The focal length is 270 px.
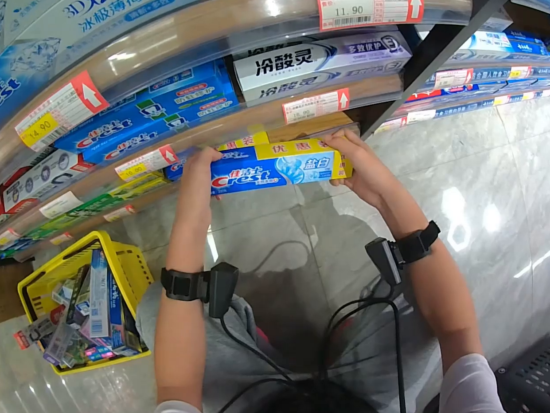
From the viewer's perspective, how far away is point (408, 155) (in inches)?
26.86

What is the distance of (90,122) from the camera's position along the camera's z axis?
24.2 cm

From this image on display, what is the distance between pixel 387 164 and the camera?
0.68 meters

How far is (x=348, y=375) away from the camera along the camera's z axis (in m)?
0.39

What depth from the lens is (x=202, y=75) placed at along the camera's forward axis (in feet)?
0.79

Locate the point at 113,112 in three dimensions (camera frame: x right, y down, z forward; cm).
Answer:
(-17.1, -10.0, 24.1)

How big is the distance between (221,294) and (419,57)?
403 mm

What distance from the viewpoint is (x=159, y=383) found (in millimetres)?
276

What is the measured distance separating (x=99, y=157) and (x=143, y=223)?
1.351 feet

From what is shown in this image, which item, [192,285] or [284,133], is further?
[284,133]

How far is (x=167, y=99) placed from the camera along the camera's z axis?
0.26 metres

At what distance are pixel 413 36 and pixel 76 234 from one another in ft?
2.84

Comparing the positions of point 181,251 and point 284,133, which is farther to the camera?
point 284,133

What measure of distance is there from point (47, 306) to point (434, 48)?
103.3cm

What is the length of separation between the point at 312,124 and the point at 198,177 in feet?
1.11

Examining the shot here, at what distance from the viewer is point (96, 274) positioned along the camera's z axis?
0.51 meters

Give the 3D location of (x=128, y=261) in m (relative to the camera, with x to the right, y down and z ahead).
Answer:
(-0.350, 0.129, 0.575)

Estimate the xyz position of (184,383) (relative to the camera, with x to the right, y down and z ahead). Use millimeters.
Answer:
(-114, 220, 275)

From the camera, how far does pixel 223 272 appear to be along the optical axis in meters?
0.32

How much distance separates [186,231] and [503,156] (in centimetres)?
96.7
